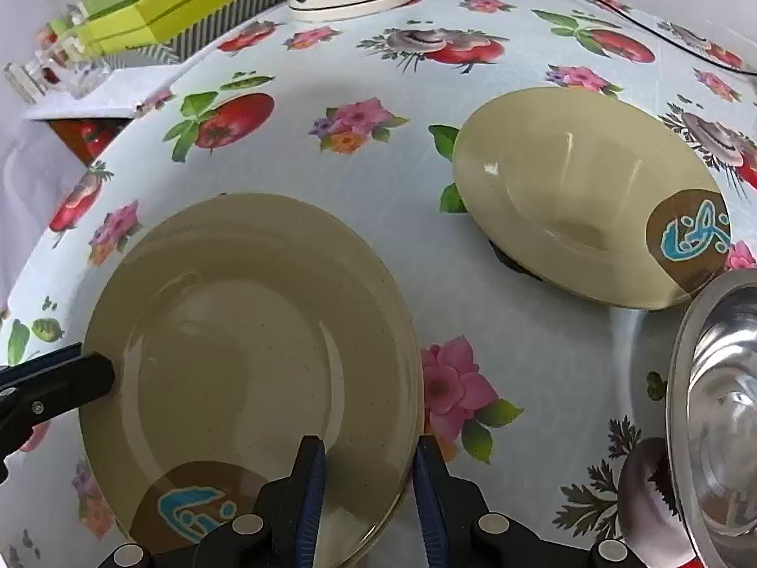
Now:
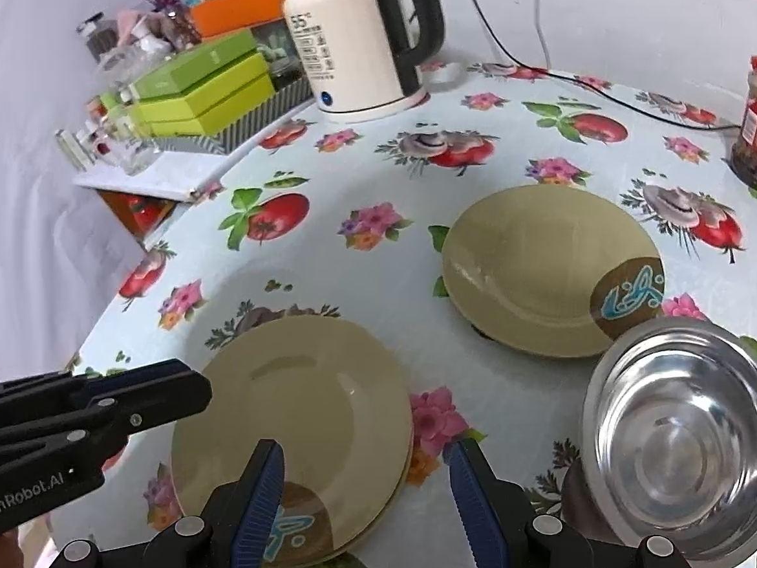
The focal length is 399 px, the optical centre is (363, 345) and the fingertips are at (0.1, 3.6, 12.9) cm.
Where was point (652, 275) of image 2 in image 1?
[715, 212]
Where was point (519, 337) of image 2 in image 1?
[563, 272]
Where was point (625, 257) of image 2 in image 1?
[680, 187]
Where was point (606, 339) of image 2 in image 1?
[674, 286]
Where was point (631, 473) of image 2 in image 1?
[698, 464]
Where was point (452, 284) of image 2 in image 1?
[470, 197]
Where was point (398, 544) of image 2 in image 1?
[401, 563]
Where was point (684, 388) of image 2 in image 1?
[752, 361]
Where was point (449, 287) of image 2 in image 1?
[466, 200]
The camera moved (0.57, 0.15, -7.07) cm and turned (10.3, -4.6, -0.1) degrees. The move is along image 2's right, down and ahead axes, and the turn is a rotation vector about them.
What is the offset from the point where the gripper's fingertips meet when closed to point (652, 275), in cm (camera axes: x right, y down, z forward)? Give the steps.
In image 1: (715, 212)
Lens distortion: too large to triangulate
Depth ≈ 19.8 cm
Right of the camera ≈ 18.0 cm
Down from the camera ≈ -4.4 cm
From the fingertips = (right, down, depth) - fingertips = (18.0, -4.4, 19.8) - (0.1, 3.6, 12.9) = (17.9, -8.0, 6.9) cm
Is that point where the fingertips would close? no
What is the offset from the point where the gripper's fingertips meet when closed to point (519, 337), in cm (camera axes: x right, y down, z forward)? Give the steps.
In image 1: (563, 272)
Lens distortion: too large to triangulate
Depth ≈ 20.7 cm
Right of the camera ≈ 8.6 cm
Down from the camera ≈ -0.4 cm
From the fingertips = (right, down, depth) - fingertips = (8.6, -0.4, 20.7) - (0.1, 3.6, 12.9) = (8.5, -4.0, 7.8) cm
Is that point where the fingertips would close? no
